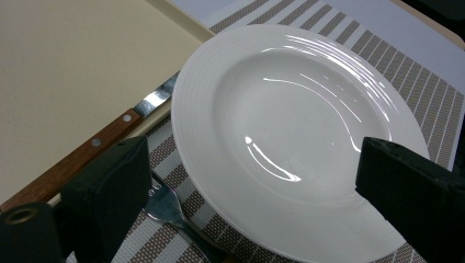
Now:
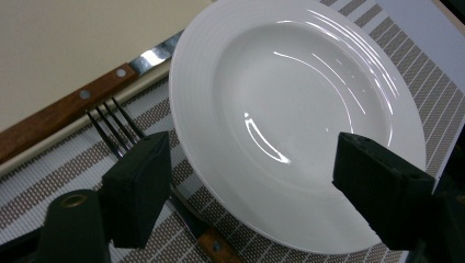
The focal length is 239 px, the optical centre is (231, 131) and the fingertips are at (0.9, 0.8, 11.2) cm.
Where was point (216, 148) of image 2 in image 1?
[223, 175]
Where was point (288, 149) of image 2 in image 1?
[294, 167]
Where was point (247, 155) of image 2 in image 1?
[254, 177]
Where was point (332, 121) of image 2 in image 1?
[332, 134]
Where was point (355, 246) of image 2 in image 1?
[380, 252]
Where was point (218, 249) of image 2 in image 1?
out of view
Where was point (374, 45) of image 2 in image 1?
[358, 58]
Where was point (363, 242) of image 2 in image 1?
[388, 246]
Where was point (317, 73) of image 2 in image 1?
[308, 91]
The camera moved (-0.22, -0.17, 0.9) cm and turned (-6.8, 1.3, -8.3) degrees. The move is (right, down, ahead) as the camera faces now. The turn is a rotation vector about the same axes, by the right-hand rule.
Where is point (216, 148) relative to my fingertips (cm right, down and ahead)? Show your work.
Same point in image 1: (223, 175)
Lens distortion: small
Without the rotation = (223, 175) rotated by (6.8, -1.3, 8.3) degrees = (214, 144)
Parallax in y = 144 - 148 = -4 px, too small to triangulate
Estimated depth ≈ 14.8 cm
Right of the camera = (x - centre x) * depth / focal length = (216 - 231) * 14.8 / 239 = -0.9 cm
Down from the camera = (y - centre y) * depth / focal length = (148 - 131) * 14.8 / 239 = 1.1 cm
Offset = (right, down, depth) - fingertips = (-0.9, 1.1, 14.8) - (0.9, 0.8, 11.2) = (-1.8, 0.3, 3.6) cm
Between the fingers? no
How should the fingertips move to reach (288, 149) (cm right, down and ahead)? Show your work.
Same point in image 1: (294, 167)
Lens distortion: small
Without the rotation = (294, 167) rotated by (6.8, -1.3, 8.3) degrees = (284, 146)
Parallax in x = 284 - 288 = -4 px, too small to triangulate
Estimated depth ≈ 18.9 cm
Right of the camera = (x - centre x) * depth / focal length = (288 - 231) * 18.9 / 239 = 4.5 cm
Down from the camera = (y - centre y) * depth / focal length = (149 - 131) * 18.9 / 239 = 1.4 cm
Offset = (right, down, depth) - fingertips = (4.5, 1.4, 18.9) - (0.9, 0.8, 11.2) = (3.6, 0.6, 7.7) cm
Between the fingers? no
